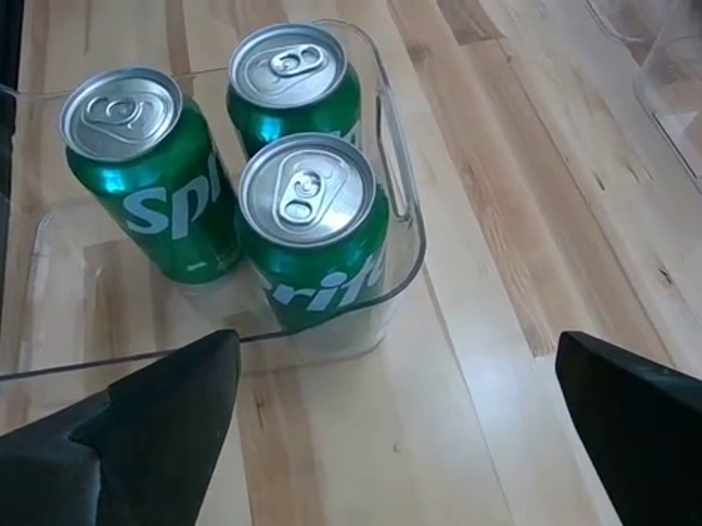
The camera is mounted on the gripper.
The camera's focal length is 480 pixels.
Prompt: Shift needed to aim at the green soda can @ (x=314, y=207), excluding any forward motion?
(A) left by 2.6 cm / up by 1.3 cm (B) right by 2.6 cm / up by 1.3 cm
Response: (A) left by 2.6 cm / up by 1.3 cm

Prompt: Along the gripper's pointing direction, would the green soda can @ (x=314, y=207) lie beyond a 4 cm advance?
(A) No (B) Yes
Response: (B) Yes

